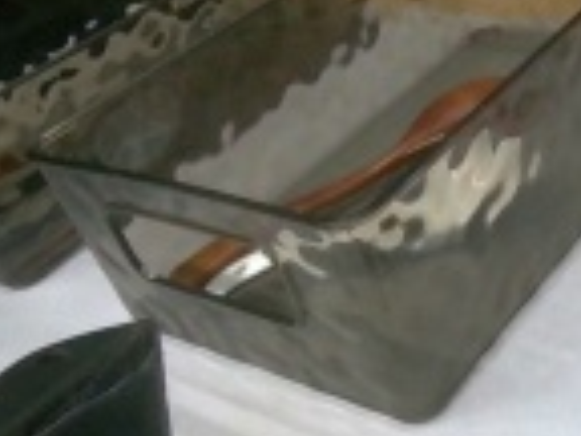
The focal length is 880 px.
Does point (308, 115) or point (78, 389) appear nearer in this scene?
point (78, 389)

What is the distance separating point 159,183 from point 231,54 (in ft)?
0.403

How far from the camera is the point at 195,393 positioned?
12.25 inches

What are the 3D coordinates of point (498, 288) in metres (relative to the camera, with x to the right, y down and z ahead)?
(0.065, 0.022, 0.271)

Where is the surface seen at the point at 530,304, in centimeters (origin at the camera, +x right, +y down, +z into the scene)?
(8.0, 2.9, 28.6)

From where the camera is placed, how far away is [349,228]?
8.74 inches

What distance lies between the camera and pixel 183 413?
0.304 metres

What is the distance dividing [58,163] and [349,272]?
0.122 meters

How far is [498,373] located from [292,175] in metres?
0.171

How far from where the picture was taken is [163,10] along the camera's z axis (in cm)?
43.6

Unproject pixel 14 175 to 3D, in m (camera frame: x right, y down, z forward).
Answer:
(-0.109, -0.016, 0.402)

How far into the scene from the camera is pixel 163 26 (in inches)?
17.23

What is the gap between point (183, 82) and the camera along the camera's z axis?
1.206ft

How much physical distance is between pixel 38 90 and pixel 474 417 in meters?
0.240

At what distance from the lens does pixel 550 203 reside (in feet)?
0.934

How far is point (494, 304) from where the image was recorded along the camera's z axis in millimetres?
270

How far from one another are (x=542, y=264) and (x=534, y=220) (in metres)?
0.018

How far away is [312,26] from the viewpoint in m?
0.407

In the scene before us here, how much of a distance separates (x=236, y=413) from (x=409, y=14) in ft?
0.784
